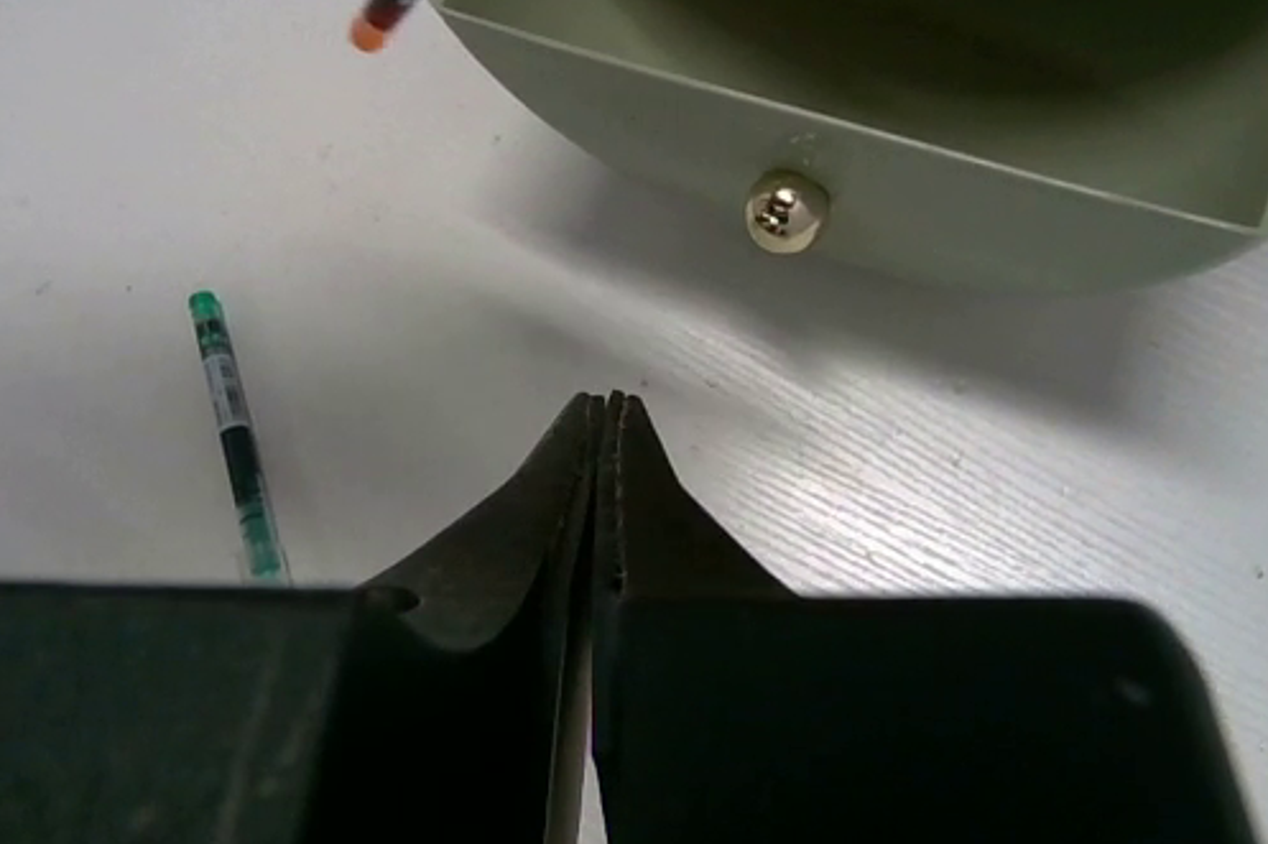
How much is the width of the small round knob seen at (787, 210) in centimeters? Answer: 2.1 cm
Let me know the depth of the pulled-out pale green drawer seen at (1024, 100). Answer in centimeters. Answer: 30.8 cm
how far away is the small round knob seen at (787, 210) from the camera in this shot
Answer in centimeters. Answer: 26.3 cm
